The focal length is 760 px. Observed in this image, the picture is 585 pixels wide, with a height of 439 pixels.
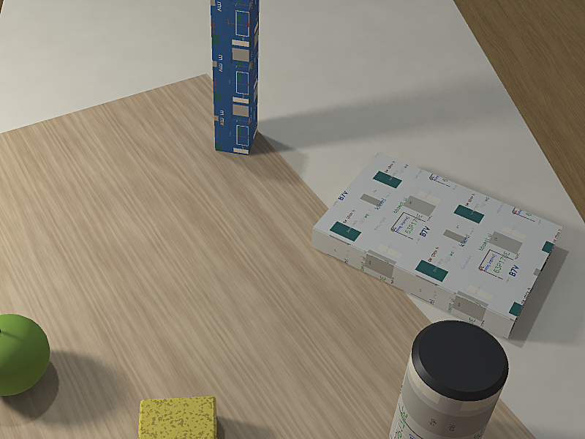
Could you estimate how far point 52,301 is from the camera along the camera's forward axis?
687 mm

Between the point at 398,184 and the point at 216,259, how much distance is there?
20.4 centimetres

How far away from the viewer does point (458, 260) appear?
2.331 feet

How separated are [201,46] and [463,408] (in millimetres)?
653

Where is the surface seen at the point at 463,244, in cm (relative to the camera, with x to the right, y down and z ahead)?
(16.3, 2.3, 72.6)

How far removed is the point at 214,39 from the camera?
0.749 m

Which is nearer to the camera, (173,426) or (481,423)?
(481,423)

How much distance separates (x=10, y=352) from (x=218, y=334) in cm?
17.4

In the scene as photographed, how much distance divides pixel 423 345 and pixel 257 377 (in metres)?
0.175

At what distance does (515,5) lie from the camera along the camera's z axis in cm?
250.9

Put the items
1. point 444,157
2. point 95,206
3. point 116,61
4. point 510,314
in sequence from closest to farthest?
1. point 510,314
2. point 95,206
3. point 444,157
4. point 116,61

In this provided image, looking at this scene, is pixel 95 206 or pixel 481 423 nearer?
pixel 481 423

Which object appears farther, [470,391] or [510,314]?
[510,314]

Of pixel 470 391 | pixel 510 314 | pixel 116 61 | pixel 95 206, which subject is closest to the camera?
pixel 470 391

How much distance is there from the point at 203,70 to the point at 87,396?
479mm

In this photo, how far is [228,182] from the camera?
2.666 ft

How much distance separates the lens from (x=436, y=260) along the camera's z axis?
0.709 m

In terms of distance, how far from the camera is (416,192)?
30.54 inches

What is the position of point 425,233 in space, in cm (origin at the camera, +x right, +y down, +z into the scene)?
(12.9, 1.4, 73.3)

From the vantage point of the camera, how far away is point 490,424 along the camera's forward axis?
618 mm

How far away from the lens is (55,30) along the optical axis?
39.88 inches

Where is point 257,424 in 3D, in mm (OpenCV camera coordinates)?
(-28, 163, 609)

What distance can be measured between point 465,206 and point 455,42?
359 millimetres
